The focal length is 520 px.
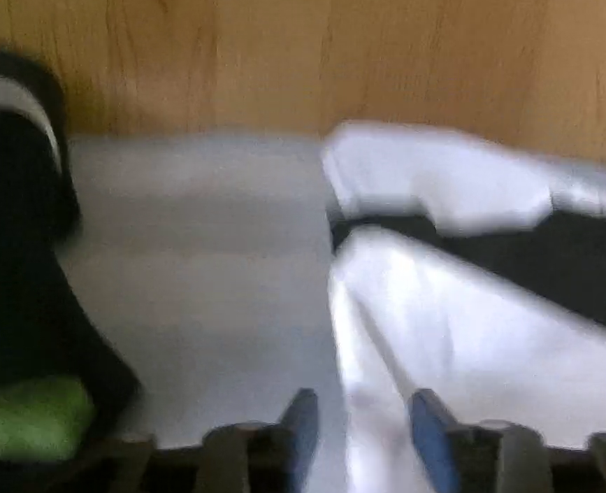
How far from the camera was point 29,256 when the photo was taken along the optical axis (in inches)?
6.94

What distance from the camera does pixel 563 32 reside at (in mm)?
367

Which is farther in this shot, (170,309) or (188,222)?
(188,222)

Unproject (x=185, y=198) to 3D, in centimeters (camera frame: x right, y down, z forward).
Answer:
(-7.7, -3.2, 33.9)

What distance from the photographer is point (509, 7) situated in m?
0.358

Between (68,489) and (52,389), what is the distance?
0.094m

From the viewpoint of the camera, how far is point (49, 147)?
23.8 centimetres

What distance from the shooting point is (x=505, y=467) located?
78 millimetres

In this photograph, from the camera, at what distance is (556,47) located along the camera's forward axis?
1.230 feet

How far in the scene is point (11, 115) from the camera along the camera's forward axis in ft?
0.706

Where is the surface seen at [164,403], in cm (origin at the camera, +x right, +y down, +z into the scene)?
(-6.0, 6.5, 21.1)

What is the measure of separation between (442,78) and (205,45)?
0.608 feet

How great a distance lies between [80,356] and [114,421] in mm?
28

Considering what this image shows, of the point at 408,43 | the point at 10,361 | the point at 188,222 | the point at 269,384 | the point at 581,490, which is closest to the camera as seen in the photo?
the point at 581,490

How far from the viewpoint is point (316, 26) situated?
370mm

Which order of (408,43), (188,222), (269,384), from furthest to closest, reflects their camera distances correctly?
(408,43)
(188,222)
(269,384)

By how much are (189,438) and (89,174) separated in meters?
0.235

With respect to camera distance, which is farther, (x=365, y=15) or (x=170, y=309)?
(x=365, y=15)

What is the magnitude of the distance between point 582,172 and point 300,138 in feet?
0.803

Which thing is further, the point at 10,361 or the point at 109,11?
the point at 109,11

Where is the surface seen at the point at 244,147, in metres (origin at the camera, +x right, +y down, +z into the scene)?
(-0.045, -0.075, 0.398)

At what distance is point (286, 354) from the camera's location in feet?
0.777

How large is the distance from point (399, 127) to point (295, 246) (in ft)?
0.562
